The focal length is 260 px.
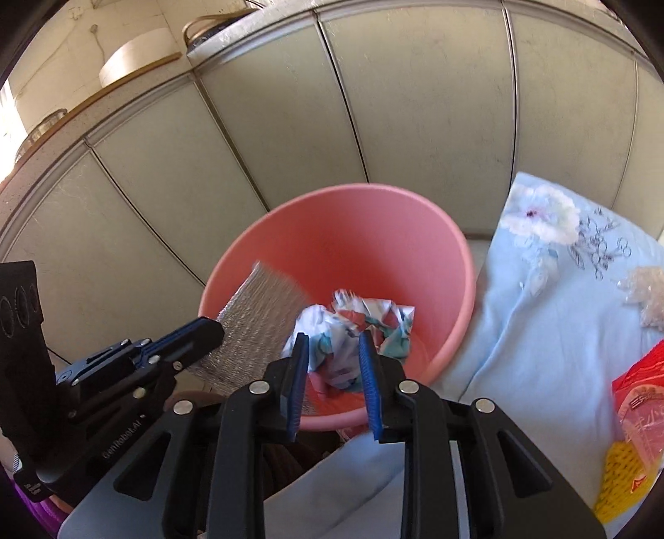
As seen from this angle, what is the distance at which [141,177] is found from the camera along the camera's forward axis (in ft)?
1.382

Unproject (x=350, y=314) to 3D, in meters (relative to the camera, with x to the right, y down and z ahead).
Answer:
(0.010, 0.023, 0.142)

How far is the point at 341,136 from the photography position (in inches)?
22.69

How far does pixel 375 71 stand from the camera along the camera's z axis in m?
0.415

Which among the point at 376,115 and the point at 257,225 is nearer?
the point at 257,225

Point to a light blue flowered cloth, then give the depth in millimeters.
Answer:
[539,299], 128 millimeters

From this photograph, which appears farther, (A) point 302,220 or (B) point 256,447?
(A) point 302,220

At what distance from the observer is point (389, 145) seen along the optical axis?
0.561 m

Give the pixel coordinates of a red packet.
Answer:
(639, 398)

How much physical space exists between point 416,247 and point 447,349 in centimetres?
12.9

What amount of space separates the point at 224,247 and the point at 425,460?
746 millimetres

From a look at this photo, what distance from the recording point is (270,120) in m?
0.576

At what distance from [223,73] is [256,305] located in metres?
0.661

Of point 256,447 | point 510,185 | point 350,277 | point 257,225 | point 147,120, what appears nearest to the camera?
point 256,447

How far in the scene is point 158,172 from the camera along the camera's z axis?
0.463 meters

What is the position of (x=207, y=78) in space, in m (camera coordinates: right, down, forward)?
(-0.344, -0.533, 0.484)

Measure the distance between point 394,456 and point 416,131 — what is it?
0.609 m

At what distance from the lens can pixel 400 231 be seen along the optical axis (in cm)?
24.1

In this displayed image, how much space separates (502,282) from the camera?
0.143 m
